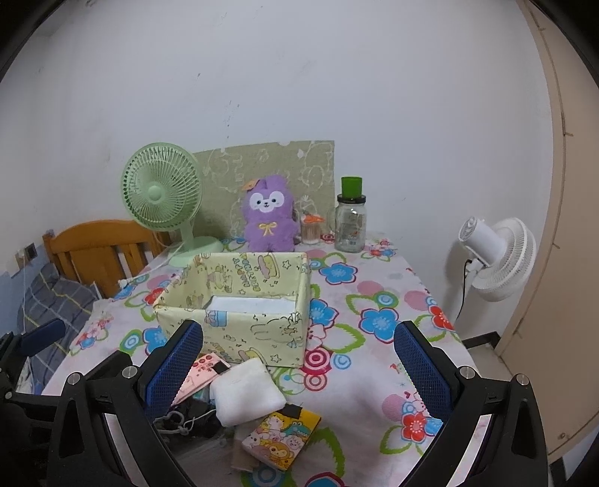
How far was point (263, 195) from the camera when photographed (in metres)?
0.58

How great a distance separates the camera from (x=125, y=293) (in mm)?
442

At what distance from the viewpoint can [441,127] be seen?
0.53 m

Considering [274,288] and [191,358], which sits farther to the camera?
[274,288]

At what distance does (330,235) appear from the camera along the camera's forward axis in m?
0.69

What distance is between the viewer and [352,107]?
535 mm

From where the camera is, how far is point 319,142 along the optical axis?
0.59 meters

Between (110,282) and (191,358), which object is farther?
(110,282)

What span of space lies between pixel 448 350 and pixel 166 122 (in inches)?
35.02

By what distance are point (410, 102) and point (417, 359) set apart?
0.72m

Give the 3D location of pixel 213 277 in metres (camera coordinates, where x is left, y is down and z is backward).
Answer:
(0.151, 0.036, -0.395)

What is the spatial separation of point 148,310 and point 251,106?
1.897 feet

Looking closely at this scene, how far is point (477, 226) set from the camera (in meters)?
0.51

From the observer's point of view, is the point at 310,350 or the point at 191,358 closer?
the point at 191,358

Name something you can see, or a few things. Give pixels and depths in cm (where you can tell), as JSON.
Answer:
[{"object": "pink tissue pack", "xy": [198, 377], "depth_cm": 22.8}, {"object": "yellow cartoon pack", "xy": [281, 436], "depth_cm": 17.1}, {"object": "white fan", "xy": [498, 258]}]

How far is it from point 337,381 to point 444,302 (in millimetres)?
803

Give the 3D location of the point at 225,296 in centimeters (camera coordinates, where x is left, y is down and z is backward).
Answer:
(13.4, 7.4, -41.0)

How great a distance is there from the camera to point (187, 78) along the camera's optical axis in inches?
18.90
